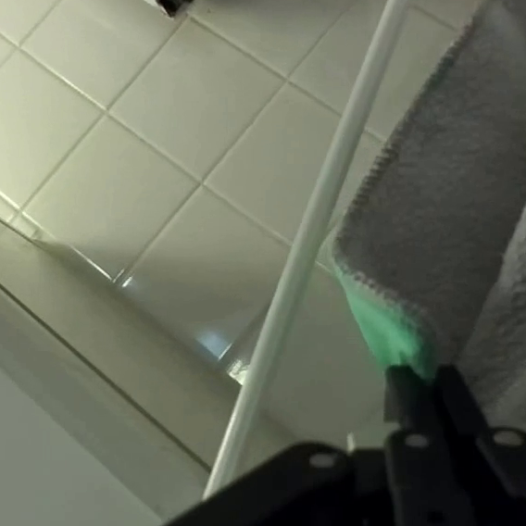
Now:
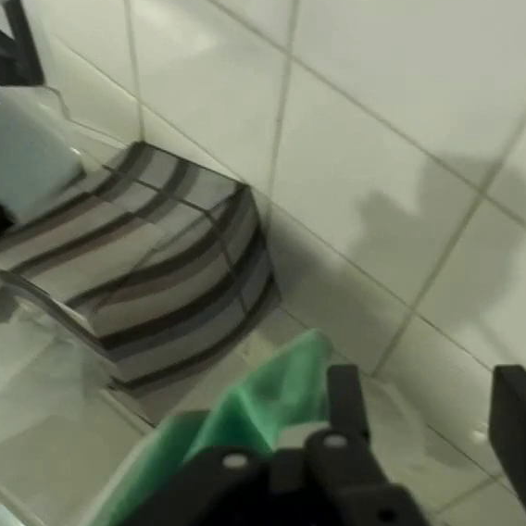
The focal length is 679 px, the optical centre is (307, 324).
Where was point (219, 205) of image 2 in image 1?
out of view
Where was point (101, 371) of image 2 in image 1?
out of view
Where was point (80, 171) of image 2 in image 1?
out of view
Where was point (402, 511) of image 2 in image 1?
on the gripper
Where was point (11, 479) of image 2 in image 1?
[335, 92]
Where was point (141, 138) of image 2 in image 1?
out of view
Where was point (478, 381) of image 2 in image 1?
out of view
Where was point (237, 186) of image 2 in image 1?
out of view
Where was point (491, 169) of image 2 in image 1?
out of view
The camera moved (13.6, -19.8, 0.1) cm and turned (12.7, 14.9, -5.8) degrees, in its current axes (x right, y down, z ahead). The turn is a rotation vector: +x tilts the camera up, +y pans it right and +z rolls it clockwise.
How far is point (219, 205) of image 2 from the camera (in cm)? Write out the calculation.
Same point in image 1: out of view, so can't triangulate
Depth ≈ 42.0 cm
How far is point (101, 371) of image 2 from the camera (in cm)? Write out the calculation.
Same point in image 1: out of view, so can't triangulate
Depth ≈ 41.5 cm
